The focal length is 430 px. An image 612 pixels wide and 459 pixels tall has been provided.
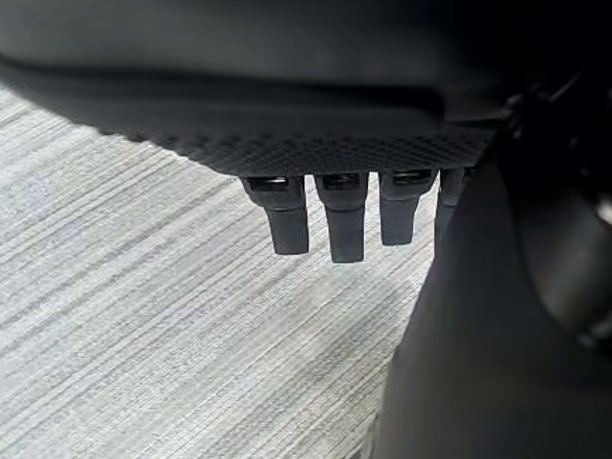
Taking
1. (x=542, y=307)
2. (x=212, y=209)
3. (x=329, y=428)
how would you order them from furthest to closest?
1. (x=212, y=209)
2. (x=329, y=428)
3. (x=542, y=307)

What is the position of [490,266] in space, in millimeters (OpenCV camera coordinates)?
(28, 6, 61)

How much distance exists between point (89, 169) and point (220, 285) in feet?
0.80

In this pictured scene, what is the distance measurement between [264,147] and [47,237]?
0.60 m

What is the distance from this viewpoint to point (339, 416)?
20.36 inches

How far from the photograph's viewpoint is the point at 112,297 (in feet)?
1.86

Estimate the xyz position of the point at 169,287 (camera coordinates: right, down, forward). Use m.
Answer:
(-0.168, 0.073, 0.569)

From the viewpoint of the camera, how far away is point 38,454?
20.33 inches

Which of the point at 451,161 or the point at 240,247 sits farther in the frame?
the point at 240,247

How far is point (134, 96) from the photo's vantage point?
2.57 inches

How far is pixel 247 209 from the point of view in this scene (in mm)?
599

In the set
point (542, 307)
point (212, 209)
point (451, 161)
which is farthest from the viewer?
point (212, 209)

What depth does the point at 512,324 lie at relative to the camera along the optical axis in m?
0.06

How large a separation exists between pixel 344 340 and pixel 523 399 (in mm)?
501

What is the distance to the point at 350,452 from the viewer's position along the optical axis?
0.51 m

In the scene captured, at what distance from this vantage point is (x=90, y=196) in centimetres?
60.9

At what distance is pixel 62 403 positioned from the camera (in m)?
0.53

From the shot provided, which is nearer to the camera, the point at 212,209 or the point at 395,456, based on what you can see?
the point at 395,456

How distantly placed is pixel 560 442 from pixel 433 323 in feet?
0.09

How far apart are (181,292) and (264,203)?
461 mm

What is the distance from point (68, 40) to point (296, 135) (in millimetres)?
34

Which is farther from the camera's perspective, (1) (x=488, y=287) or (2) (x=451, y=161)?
(2) (x=451, y=161)

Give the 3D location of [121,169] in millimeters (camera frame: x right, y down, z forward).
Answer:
(-247, -82, 620)
